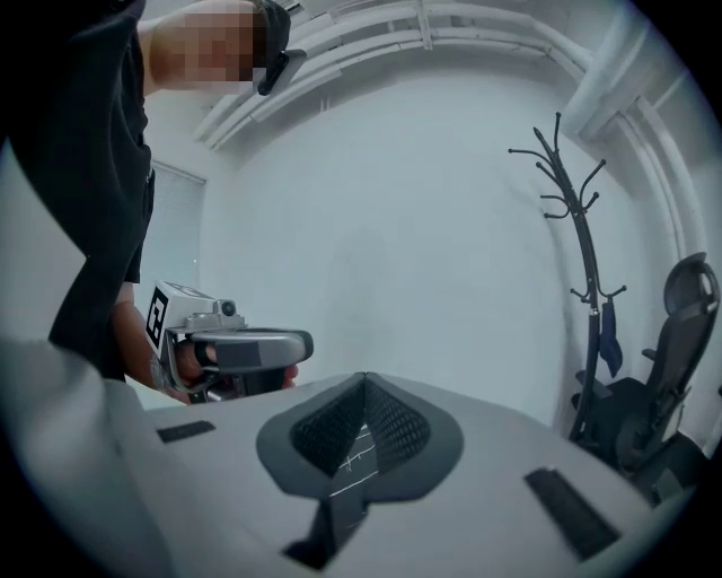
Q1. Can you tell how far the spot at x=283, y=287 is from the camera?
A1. Its depth is about 1062 mm.

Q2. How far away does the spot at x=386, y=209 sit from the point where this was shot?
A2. Looks like 841 mm.

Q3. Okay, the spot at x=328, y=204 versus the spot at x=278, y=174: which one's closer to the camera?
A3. The spot at x=328, y=204 is the nearer one.

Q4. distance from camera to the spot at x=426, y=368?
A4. About 773 mm.

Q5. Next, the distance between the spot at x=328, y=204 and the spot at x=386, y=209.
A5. 359 mm or so.

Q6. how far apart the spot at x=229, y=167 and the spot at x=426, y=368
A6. Around 2349 mm, point to point.

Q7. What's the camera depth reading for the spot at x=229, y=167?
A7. Its depth is about 1217 mm.

